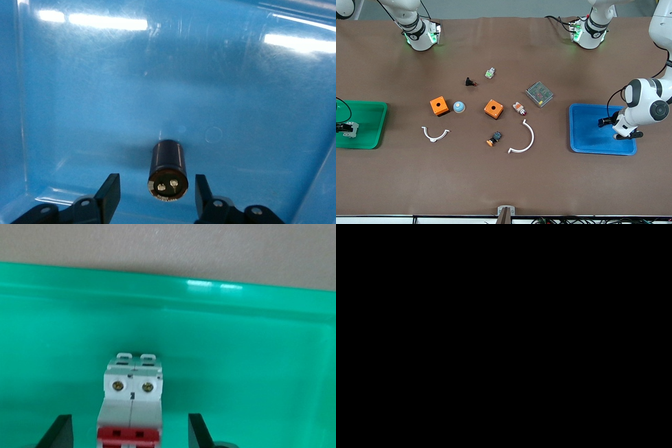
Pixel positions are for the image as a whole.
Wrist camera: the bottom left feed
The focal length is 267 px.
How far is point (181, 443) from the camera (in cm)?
21.4
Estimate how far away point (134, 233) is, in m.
0.180
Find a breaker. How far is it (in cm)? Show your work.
Pixel: (130, 425)
Opposite edges: (97, 420), (161, 422)
Apparent size = √((161 - 97)² + (422 - 420)²) = 64 px
Actual size ≈ 3.4 cm
Depth = focal length · actual size / apparent size = 267 · 3.4 / 64 = 14.2 cm
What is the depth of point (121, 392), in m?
0.156
